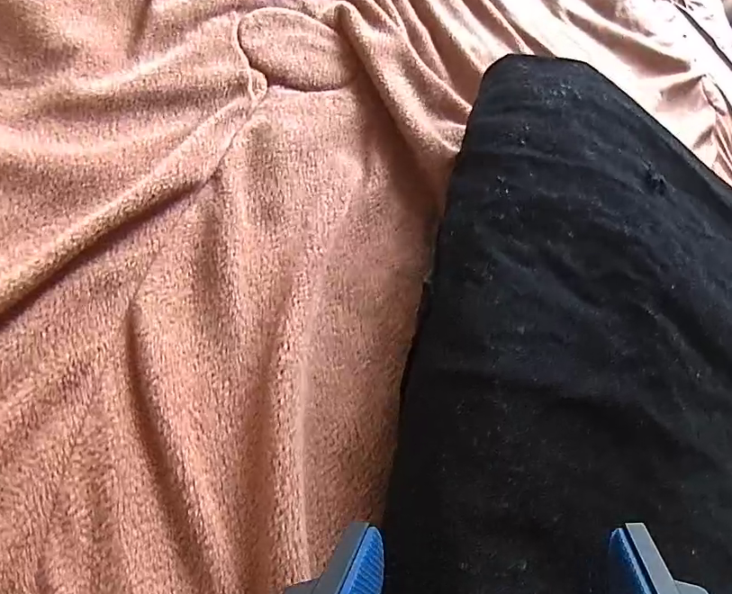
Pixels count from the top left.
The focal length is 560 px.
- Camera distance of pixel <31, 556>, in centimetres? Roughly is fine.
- approx. 10 cm
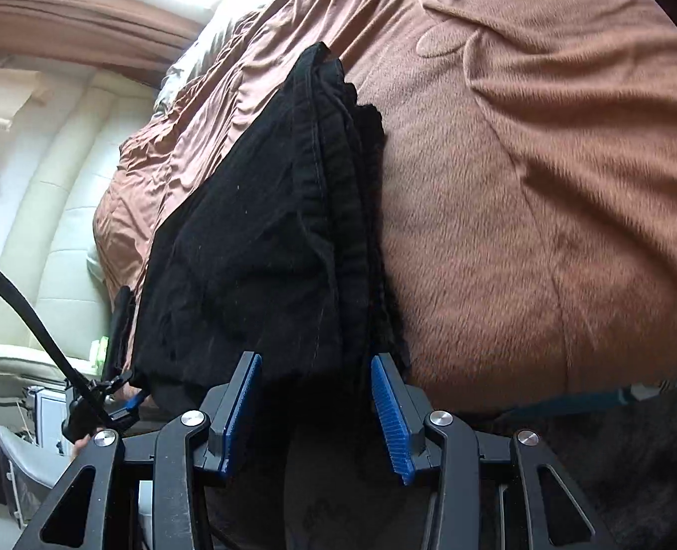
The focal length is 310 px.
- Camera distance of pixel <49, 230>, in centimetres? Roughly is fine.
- approx. 86 cm
